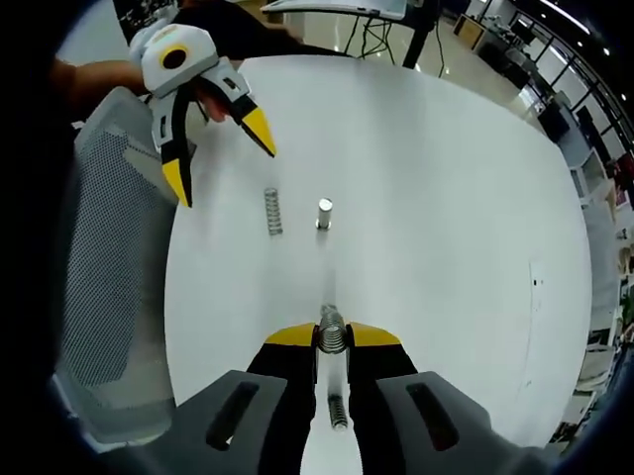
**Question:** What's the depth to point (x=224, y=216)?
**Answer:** roughly 22.9 cm

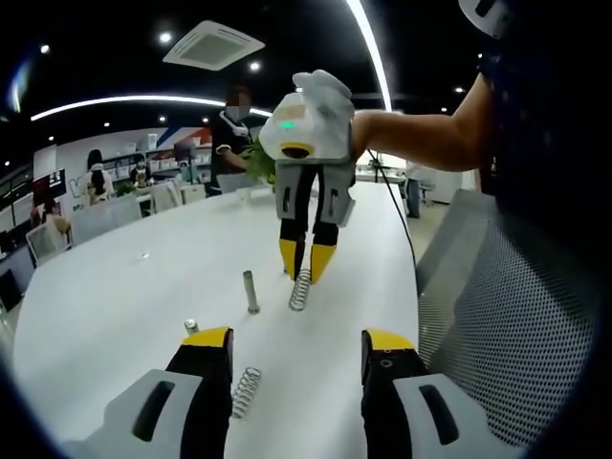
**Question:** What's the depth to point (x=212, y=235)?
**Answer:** roughly 53.6 cm

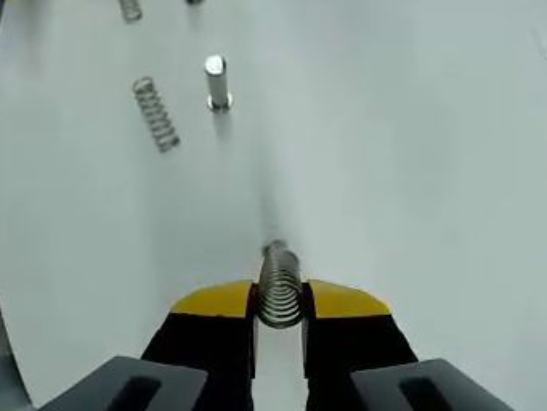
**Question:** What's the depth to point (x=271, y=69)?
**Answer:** roughly 23.1 cm

